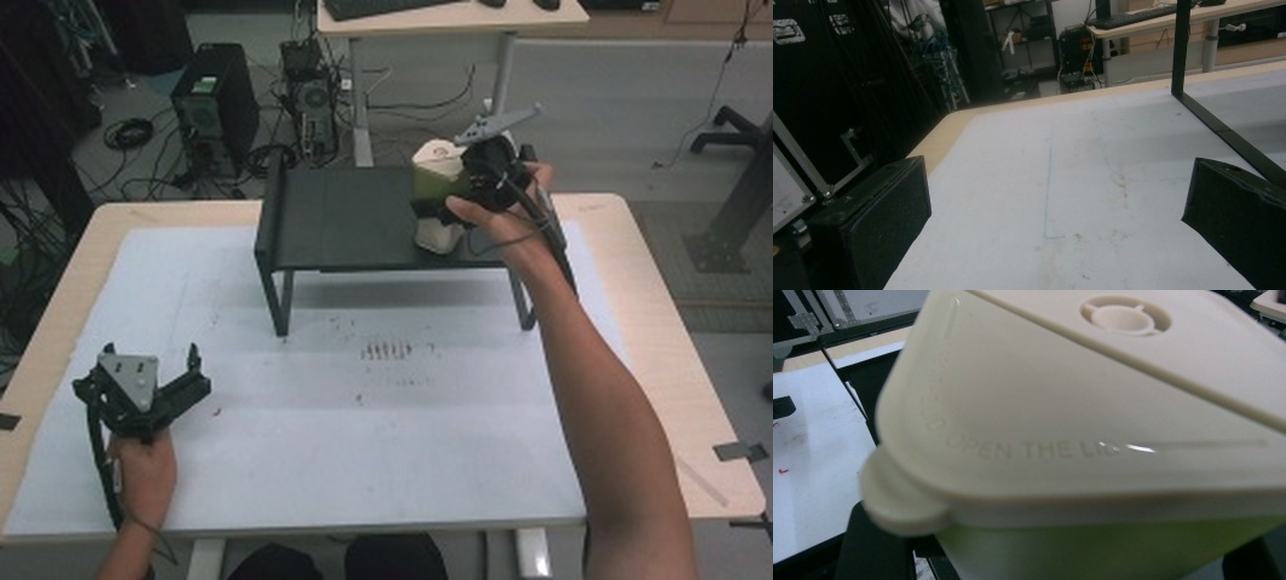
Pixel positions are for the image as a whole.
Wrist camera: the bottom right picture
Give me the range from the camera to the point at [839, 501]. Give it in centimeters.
Approx. 30.7 cm.
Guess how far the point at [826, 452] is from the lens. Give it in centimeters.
Approx. 35.1 cm.
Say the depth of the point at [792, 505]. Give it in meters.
Approx. 0.302 m.
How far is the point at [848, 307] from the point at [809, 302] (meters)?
Approx. 0.179 m.
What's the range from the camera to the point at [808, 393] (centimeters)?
Approx. 42.4 cm.
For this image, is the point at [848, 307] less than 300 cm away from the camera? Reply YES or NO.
YES.
